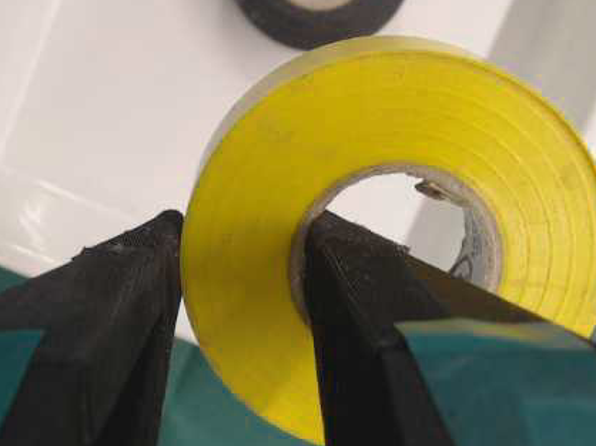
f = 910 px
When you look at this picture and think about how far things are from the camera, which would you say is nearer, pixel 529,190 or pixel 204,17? Pixel 529,190.
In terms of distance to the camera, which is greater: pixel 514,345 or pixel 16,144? Pixel 16,144.
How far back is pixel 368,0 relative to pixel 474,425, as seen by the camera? 0.241 m.
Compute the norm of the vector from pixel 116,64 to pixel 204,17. 0.038 m.
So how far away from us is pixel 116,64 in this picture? 0.339 m.
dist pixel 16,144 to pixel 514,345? 0.283 m.
